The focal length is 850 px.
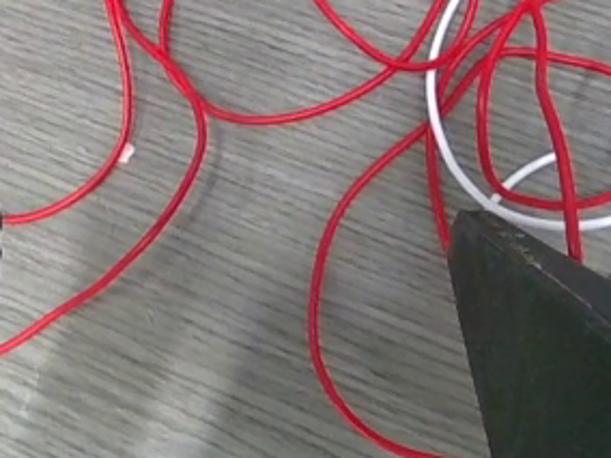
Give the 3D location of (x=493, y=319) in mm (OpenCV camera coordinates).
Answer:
(28, 13, 131)

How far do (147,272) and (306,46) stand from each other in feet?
0.20

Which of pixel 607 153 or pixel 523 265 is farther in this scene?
pixel 607 153

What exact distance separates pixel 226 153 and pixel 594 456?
11.2 centimetres

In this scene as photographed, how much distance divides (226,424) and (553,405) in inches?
3.75

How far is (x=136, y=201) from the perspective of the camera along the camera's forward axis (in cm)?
19.1

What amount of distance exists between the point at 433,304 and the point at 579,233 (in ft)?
0.11

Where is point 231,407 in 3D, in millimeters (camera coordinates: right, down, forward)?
(-17, 38, 188)

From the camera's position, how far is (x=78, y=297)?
0.19 m

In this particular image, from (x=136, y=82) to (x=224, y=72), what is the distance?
0.069 ft

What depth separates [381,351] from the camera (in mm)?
185

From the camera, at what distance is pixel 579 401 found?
10.1cm

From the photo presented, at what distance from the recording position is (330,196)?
18.7 centimetres

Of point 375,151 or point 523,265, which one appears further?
point 375,151

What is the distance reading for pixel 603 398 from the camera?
0.309 feet

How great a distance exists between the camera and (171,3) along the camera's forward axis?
19.1cm

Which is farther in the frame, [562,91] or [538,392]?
[562,91]

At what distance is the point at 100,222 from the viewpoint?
0.629 feet

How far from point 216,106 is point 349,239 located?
0.139 ft

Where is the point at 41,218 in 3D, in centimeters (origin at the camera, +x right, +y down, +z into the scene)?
(-6.2, -0.3, 19.3)

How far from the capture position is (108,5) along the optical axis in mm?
190
